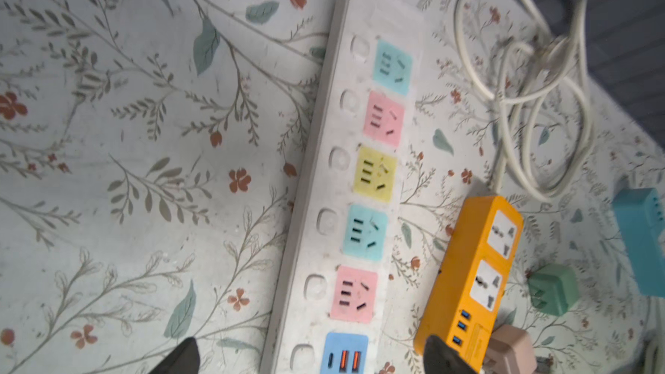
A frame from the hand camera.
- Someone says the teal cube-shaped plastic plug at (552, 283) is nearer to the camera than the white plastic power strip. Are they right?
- No
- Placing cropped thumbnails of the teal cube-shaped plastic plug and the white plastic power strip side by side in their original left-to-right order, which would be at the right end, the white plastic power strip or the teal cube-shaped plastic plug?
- The teal cube-shaped plastic plug
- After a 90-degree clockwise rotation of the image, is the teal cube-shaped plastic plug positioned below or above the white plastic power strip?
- Below
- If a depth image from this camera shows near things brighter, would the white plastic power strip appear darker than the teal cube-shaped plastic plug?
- No
